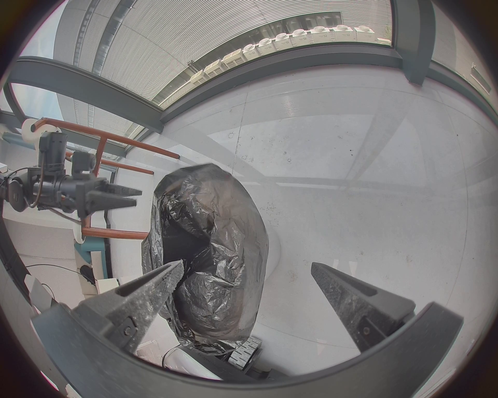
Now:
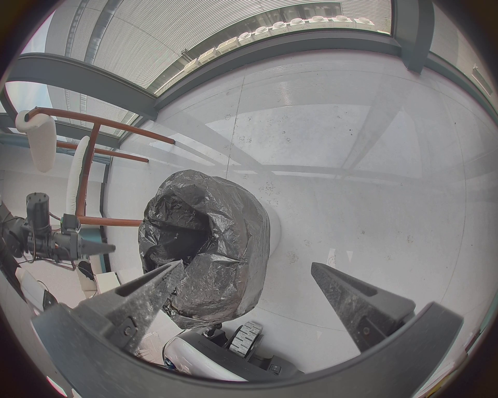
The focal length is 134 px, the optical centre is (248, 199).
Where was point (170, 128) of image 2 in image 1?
[175, 140]
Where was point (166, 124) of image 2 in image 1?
[171, 137]
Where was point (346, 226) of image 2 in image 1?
[349, 238]
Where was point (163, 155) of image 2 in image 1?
[168, 168]
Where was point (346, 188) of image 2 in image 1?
[347, 201]
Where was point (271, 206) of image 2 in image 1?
[274, 220]
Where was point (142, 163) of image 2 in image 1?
[147, 175]
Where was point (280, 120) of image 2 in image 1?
[282, 135]
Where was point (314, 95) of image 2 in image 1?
[315, 108]
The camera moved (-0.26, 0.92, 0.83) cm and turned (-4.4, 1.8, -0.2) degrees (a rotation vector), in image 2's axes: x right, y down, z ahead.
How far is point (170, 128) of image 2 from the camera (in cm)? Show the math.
Same point in image 1: (175, 140)
Lens distortion: too large to triangulate
Estimated depth ~ 66.3 cm
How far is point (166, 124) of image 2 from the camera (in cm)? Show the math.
Same point in image 1: (171, 137)
Lens distortion: too large to triangulate
Estimated depth ~ 69.9 cm
